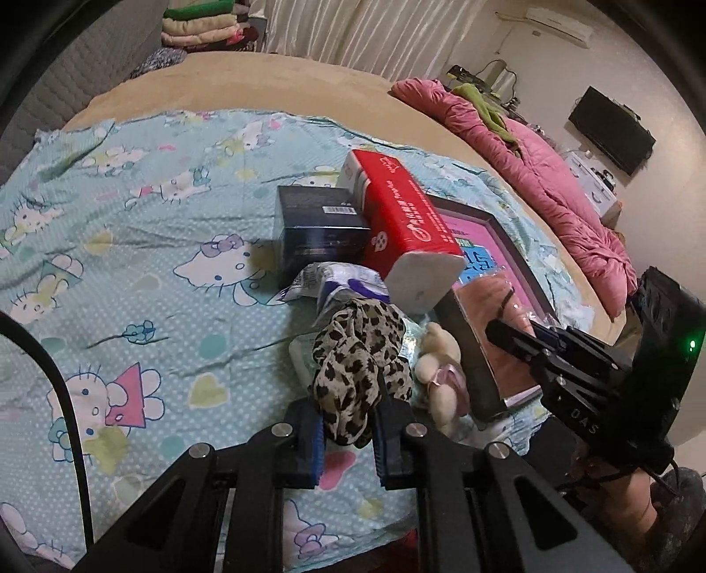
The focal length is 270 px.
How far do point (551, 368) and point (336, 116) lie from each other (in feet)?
2.113

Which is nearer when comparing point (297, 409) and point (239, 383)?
point (297, 409)

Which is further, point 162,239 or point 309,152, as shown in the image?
point 309,152

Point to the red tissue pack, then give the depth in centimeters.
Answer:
[406,220], 20.9 centimeters

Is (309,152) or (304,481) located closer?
(304,481)

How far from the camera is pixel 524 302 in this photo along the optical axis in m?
0.361

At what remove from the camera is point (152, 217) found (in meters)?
0.220

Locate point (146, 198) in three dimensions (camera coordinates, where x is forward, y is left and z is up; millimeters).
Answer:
(228, 236, 127)

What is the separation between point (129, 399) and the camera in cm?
13.4

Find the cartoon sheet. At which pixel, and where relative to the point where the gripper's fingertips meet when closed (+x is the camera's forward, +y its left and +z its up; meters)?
(132, 273), offset (0.054, 0.196, 0.066)

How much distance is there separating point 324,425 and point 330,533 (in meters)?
0.135

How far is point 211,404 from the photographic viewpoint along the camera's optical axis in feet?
0.527

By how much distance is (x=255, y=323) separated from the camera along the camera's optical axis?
20.7 cm

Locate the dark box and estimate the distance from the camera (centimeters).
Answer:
(318,229), 20.5 centimeters

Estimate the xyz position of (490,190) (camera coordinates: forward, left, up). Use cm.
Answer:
(59.1, -36.3, 30.7)

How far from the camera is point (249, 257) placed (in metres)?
0.246

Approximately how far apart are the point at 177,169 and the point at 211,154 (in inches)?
2.41

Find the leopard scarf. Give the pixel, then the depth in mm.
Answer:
(360, 361), 99 mm

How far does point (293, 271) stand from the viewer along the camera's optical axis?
0.231 meters

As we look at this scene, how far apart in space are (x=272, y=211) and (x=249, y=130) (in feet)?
0.719

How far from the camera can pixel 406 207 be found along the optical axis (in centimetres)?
22.2
